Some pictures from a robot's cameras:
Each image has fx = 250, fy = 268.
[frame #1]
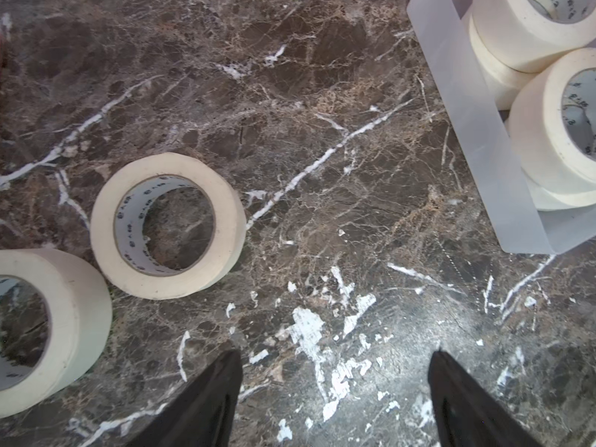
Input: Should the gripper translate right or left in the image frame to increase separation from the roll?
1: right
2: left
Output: 1
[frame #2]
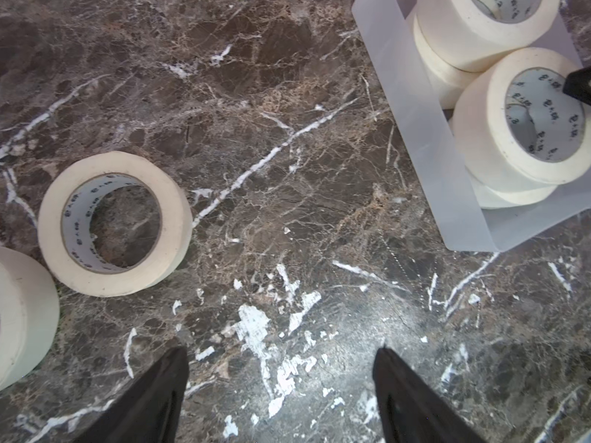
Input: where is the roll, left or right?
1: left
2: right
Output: 1
